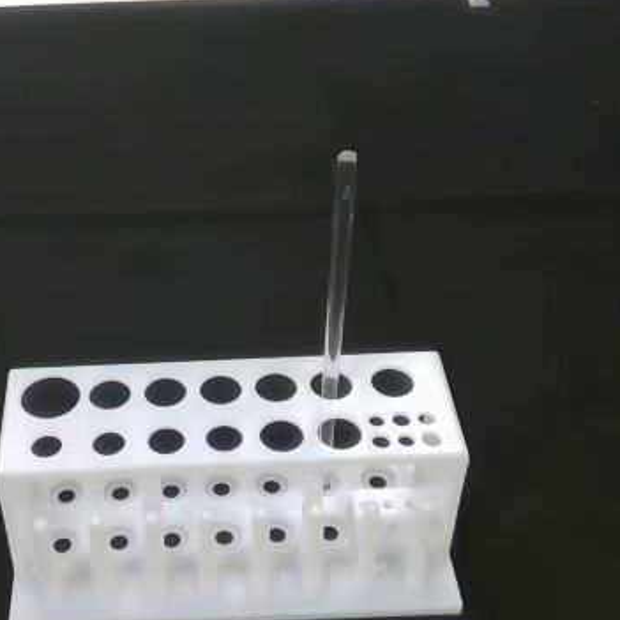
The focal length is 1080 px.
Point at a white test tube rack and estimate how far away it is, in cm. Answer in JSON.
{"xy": [234, 509], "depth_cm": 55.0}
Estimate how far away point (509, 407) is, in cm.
66.0
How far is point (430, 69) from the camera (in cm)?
96.1
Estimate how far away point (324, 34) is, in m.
1.010
